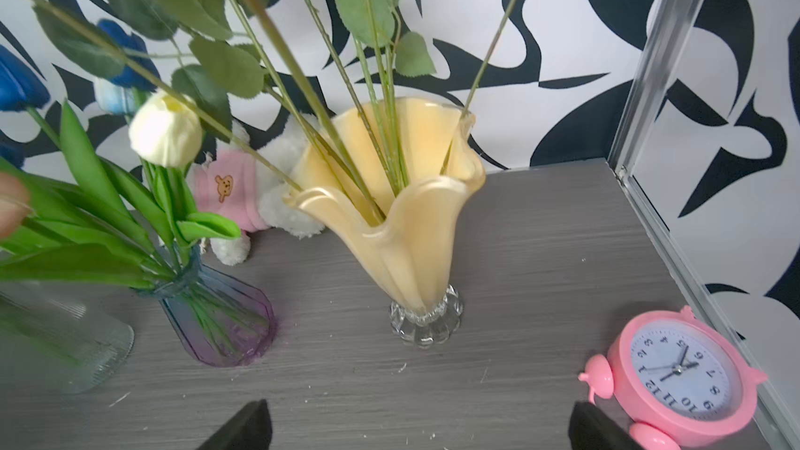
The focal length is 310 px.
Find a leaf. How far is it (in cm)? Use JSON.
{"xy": [236, 71], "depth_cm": 18.8}
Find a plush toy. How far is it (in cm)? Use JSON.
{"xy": [236, 188], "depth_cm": 47.9}
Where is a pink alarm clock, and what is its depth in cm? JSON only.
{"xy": [680, 380], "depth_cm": 28.4}
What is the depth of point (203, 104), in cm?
19.0
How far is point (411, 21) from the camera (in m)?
0.42
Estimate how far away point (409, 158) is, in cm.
27.6
